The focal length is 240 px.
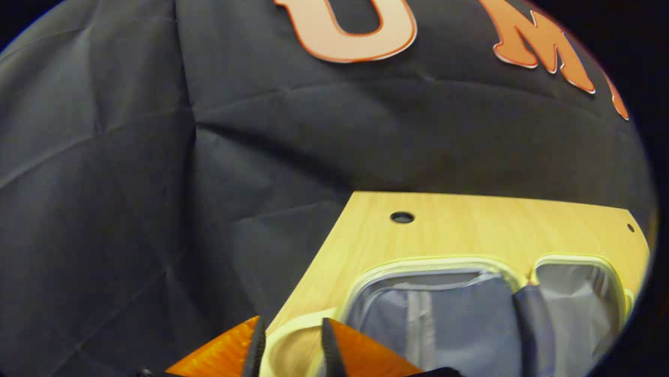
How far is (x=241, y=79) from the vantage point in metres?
0.59

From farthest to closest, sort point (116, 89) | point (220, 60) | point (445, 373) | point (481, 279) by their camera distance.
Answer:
1. point (220, 60)
2. point (116, 89)
3. point (481, 279)
4. point (445, 373)

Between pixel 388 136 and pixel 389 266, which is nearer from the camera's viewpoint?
pixel 389 266

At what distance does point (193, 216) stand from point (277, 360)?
2.077 ft

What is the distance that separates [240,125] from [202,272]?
1.846 feet

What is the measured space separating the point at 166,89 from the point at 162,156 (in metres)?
0.23

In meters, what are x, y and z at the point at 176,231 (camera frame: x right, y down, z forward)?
(-0.466, 0.135, 0.589)

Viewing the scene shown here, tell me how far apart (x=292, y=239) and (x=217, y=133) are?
0.46 meters

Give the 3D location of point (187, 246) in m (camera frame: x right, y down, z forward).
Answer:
(-0.456, 0.199, 0.627)

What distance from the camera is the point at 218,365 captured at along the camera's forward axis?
0.07 meters

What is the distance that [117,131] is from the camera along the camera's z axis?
1.294 ft

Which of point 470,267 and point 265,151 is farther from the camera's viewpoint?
point 265,151

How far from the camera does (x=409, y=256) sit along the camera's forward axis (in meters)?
0.35

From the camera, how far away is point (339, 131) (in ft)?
2.06

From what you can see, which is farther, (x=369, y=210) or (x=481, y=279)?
(x=369, y=210)

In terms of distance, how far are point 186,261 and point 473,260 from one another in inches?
29.63

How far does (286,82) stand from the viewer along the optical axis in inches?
22.93

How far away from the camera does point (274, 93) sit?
0.60 metres

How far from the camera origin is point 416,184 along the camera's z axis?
627 mm

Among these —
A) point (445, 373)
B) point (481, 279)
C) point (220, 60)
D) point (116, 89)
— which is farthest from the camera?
point (220, 60)

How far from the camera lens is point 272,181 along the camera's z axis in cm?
70.9

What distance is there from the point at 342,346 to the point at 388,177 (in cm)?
58.4

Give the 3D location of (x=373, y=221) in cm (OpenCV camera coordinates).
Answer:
(8.0, 7.4, 48.4)
